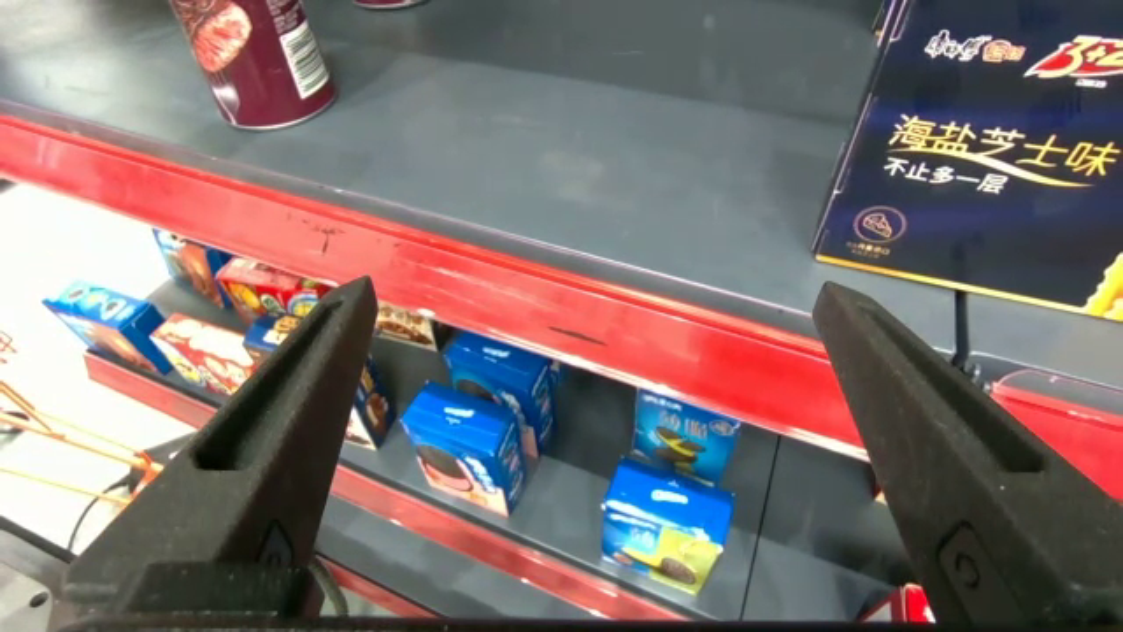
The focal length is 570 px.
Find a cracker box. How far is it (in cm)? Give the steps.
Position in the image: (669, 515)
Edges: (602, 506), (722, 547)
Size in the image = √((722 − 602)² + (547 − 506)²) = 127 px
True size ≈ 9.9 cm
Depth = focal length × true size ÷ size in the image = 570 × 9.9 ÷ 127 = 44.4 cm
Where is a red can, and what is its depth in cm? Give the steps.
Position in the image: (255, 46)
Edges: (206, 73), (310, 29)
Size in the image = √((310 − 206)² + (73 − 29)²) = 113 px
True size ≈ 5.9 cm
Depth = focal length × true size ÷ size in the image = 570 × 5.9 ÷ 113 = 29.8 cm
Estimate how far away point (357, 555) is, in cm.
63.3
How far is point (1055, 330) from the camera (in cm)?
20.9
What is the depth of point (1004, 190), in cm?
19.3
